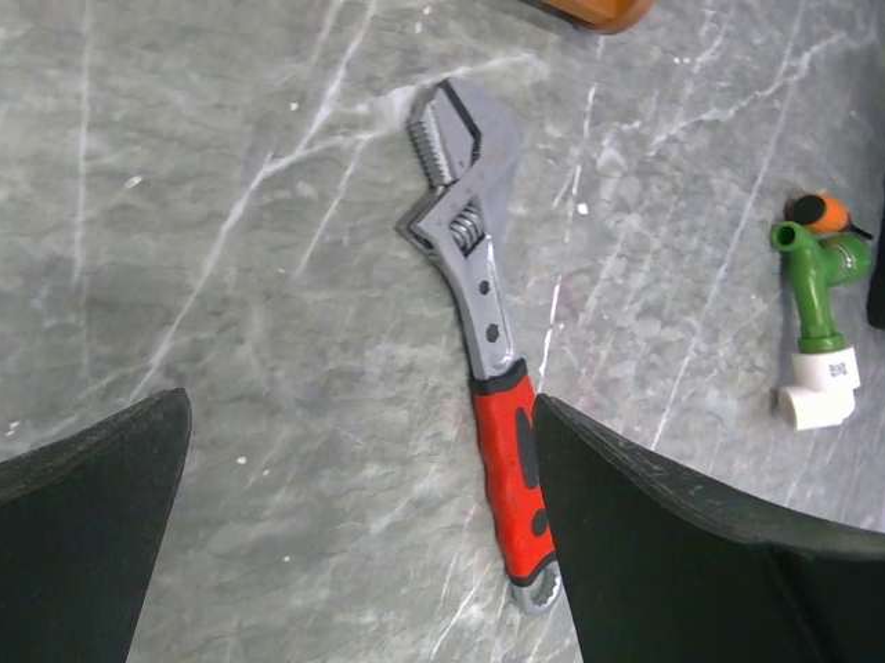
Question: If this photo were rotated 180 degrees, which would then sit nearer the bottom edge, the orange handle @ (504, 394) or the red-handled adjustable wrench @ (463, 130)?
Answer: the red-handled adjustable wrench

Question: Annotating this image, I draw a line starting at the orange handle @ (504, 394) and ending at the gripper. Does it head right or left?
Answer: left

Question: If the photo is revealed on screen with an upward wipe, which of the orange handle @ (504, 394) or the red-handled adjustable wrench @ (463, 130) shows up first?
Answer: the orange handle

